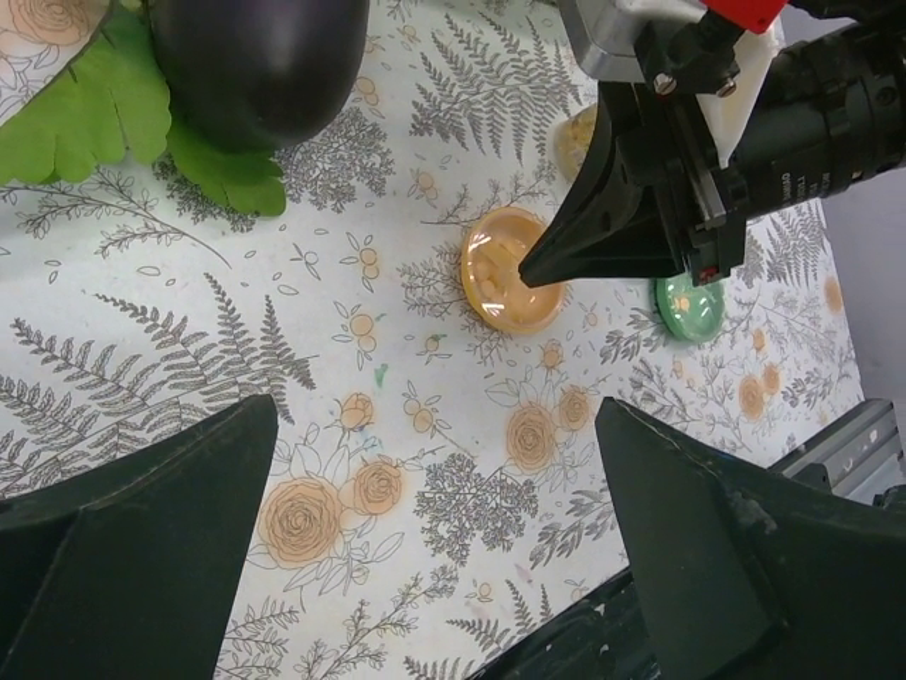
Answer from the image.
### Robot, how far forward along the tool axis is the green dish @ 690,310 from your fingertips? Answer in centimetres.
About 21.0 centimetres

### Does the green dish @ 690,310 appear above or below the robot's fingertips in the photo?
Above

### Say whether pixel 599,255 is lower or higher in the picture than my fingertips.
Higher

